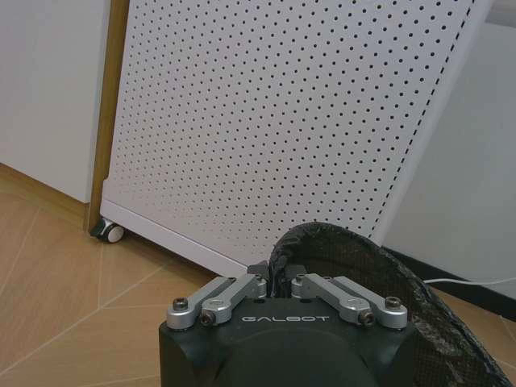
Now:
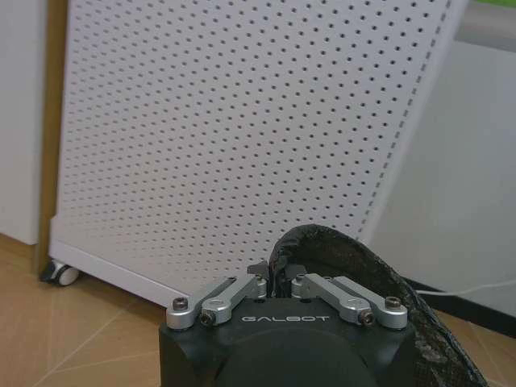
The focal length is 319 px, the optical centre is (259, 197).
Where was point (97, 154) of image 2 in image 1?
[148, 121]
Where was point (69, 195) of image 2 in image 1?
[121, 159]
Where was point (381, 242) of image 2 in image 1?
[409, 229]
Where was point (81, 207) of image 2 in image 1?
[131, 170]
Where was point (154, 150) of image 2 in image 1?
[199, 118]
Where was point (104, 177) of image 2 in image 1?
[153, 143]
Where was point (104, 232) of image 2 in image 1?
[149, 194]
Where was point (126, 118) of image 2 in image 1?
[176, 88]
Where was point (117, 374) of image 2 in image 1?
[156, 317]
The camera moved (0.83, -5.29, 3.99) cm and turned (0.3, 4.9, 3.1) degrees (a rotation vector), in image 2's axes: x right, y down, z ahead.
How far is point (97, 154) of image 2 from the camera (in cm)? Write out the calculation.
Same point in image 1: (148, 121)
Lens distortion: small
Without the rotation = (148, 121) rotated by (-0.3, -4.9, -3.1) degrees = (112, 127)
Shift in y = 127 − 154 = -27 px
Pixels from centre = 127 − 197 = -70 px
Depth = (focal length × move down − pixels from centre × move ahead) ÷ shift = (319 × (-5.29) − (-70) × 3.99) ÷ (-27) = (-1687.51 − (-279.3)) ÷ (-27) = -1408.21 ÷ (-27) = 52.2 cm
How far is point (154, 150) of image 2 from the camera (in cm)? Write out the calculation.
Same point in image 1: (199, 118)
Lens distortion: small
Without the rotation = (199, 118) rotated by (-0.3, -4.9, -3.1) degrees = (166, 122)
Shift in y = 122 − 150 = -28 px
Pixels from centre = 122 − 197 = -75 px
Depth = (focal length × move down − pixels from centre × move ahead) ÷ shift = (319 × (-5.29) − (-75) × 3.99) ÷ (-28) = (-1687.51 − (-299.25)) ÷ (-28) = -1388.26 ÷ (-28) = 49.6 cm
